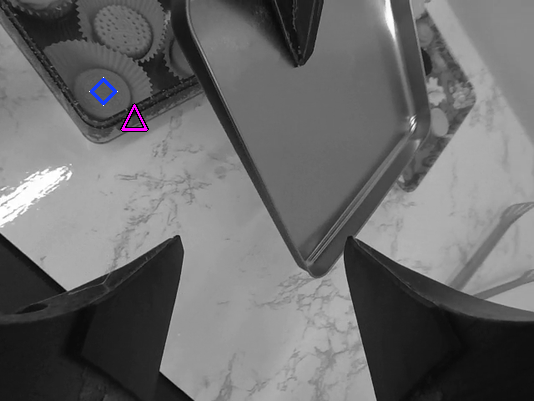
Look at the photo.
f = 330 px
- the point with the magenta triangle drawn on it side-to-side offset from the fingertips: left by 10.4 centimeters
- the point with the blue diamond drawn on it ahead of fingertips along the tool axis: 17.0 centimeters
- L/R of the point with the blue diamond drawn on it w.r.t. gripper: left
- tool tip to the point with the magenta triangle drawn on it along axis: 14.5 centimeters
